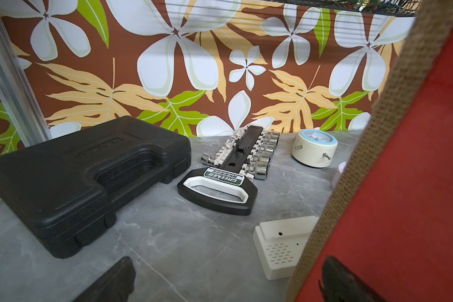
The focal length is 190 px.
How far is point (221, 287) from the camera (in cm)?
20.9
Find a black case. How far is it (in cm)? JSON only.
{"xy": [64, 182], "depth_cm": 23.2}
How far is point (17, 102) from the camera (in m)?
0.38
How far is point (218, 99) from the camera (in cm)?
50.0
